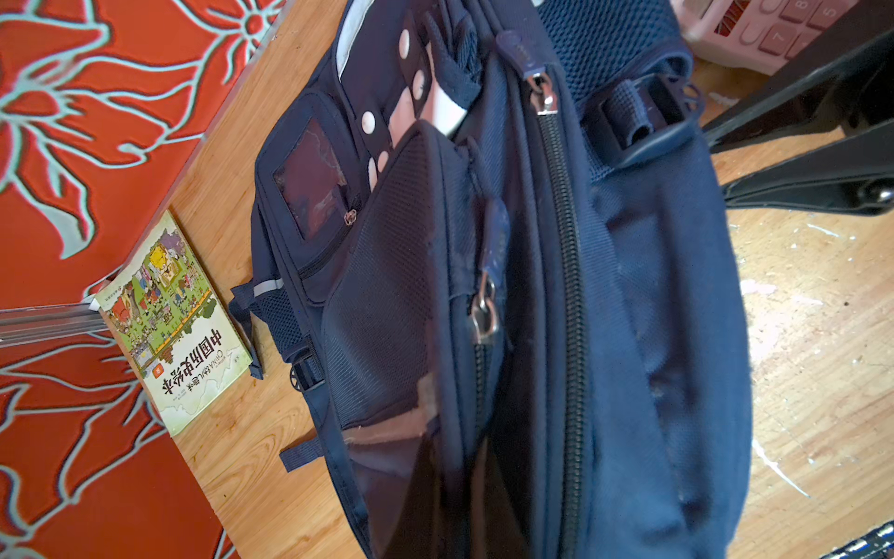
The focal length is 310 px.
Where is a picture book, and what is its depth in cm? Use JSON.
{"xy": [163, 311], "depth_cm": 44.5}
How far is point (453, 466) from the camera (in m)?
0.082
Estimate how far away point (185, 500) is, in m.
0.462
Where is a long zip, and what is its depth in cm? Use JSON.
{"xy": [545, 101], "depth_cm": 10.7}
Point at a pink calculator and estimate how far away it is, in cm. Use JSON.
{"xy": [740, 33], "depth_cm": 22.9}
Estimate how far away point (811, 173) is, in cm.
13.1
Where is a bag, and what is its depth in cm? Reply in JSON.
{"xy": [535, 262], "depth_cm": 10.0}
